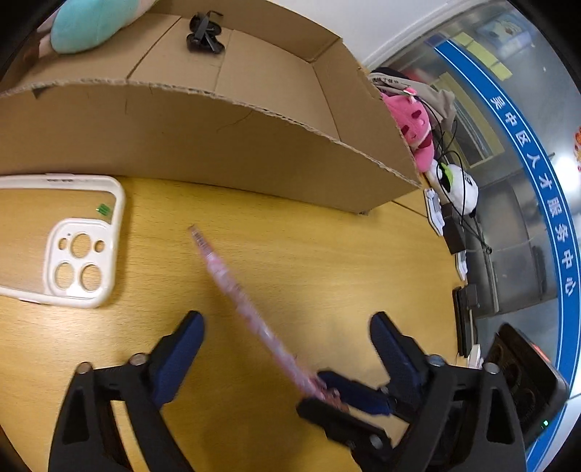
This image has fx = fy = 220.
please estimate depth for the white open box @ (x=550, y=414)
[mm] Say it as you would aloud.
White open box not found
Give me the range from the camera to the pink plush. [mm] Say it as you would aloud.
Three hundred seventy millimetres
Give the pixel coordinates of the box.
(x=217, y=145)
